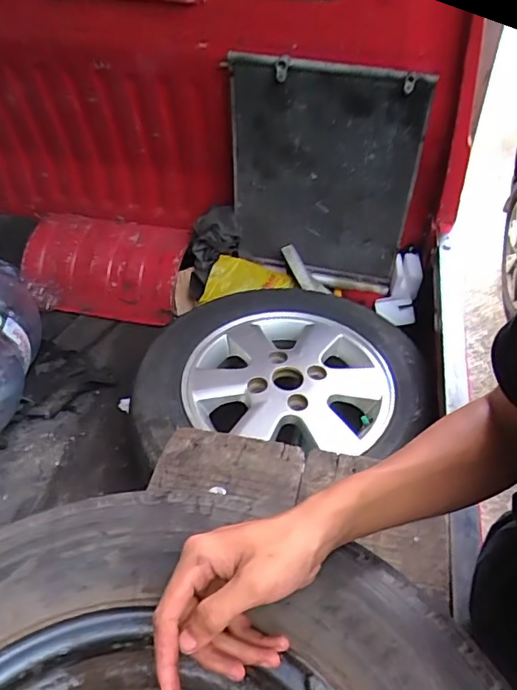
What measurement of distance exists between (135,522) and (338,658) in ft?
0.592

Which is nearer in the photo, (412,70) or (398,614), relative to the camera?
(398,614)

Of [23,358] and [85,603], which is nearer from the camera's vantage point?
[85,603]

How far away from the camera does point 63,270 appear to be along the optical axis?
1327 millimetres

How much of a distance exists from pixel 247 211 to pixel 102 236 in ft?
1.375

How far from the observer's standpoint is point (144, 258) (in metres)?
1.317

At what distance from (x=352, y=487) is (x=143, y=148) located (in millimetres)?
1123

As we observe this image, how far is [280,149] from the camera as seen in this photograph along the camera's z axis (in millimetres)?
1070

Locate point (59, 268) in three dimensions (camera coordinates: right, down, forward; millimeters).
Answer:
(-496, -190, 1324)

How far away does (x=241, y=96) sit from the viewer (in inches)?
39.75

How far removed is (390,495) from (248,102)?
84.9cm

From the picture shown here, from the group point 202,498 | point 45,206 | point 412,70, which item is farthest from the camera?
point 45,206

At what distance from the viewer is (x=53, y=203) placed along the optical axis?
139.9 cm

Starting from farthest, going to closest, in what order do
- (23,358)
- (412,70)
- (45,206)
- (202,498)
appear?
(45,206), (23,358), (412,70), (202,498)

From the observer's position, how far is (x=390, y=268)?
121.9 centimetres

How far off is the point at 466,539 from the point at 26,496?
29.43 inches

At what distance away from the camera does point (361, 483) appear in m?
0.405

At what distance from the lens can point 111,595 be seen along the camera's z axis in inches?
15.59

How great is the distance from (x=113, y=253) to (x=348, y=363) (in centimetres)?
69.7

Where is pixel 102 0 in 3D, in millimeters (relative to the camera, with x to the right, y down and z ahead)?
(-254, -561, 865)

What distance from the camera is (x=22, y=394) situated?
3.558 feet

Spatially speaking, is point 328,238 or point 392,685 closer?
point 392,685

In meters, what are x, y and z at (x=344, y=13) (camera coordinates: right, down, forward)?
(0.135, -0.521, 0.835)
